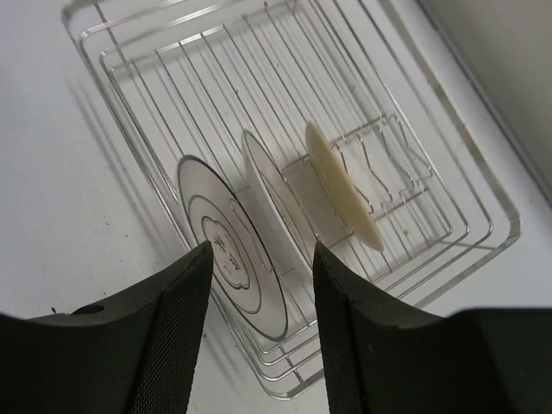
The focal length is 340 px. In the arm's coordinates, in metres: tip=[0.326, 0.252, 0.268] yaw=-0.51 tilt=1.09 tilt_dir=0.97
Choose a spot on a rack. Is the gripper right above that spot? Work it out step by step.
Rack: pixel (188, 73)
Spot straight below the gripper: (238, 264)
Error right in the picture ≈ -0.064 m
Error up in the picture ≈ 0.239 m
Picture right, in the arm's axes = (cos(yaw), sin(yaw)) = (cos(-0.51), sin(-0.51)) = (0.873, -0.488)
Picture up, in the arm's axes = (-sin(yaw), cos(yaw)) = (0.488, 0.873)
Move = error right × picture right + error up × picture up = -0.064 × (0.873, -0.488) + 0.239 × (0.488, 0.873) = (0.061, 0.240) m
Goal = tip + move = (0.326, 0.252) + (0.061, 0.240) = (0.387, 0.492) m
Distance to move = √(0.061² + 0.240²) = 0.248 m
Lined up (within 0.02 m)? 0.248 ≥ 0.02, so no
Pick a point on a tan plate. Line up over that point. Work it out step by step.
Tan plate: pixel (340, 189)
Spot straight below the gripper: (238, 264)
Error right in the picture ≈ 0.083 m
Error up in the picture ≈ 0.063 m
Picture right, in the arm's axes = (cos(yaw), sin(yaw)) = (cos(-0.51), sin(-0.51)) = (0.873, -0.488)
Picture up, in the arm's axes = (-sin(yaw), cos(yaw)) = (0.488, 0.873)
Move = error right × picture right + error up × picture up = 0.083 × (0.873, -0.488) + 0.063 × (0.488, 0.873) = (0.103, 0.014) m
Goal = tip + move = (0.326, 0.252) + (0.103, 0.014) = (0.429, 0.266) m
Distance to move = √(0.103² + 0.014²) = 0.104 m
Lined up to begin with (within 0.02 m)? 0.104 ≥ 0.02, so no
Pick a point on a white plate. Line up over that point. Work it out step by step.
White plate: pixel (227, 237)
Spot straight below the gripper: (238, 264)
Error right in the picture ≈ -0.011 m
Error up in the picture ≈ 0.027 m
Picture right, in the arm's axes = (cos(yaw), sin(yaw)) = (cos(-0.51), sin(-0.51)) = (0.873, -0.488)
Picture up, in the arm's axes = (-sin(yaw), cos(yaw)) = (0.488, 0.873)
Move = error right × picture right + error up × picture up = -0.011 × (0.873, -0.488) + 0.027 × (0.488, 0.873) = (0.004, 0.029) m
Goal = tip + move = (0.326, 0.252) + (0.004, 0.029) = (0.330, 0.281) m
Distance to move = √(0.004² + 0.029²) = 0.029 m
Lined up to begin with (within 0.02 m)? 0.029 ≥ 0.02, so no
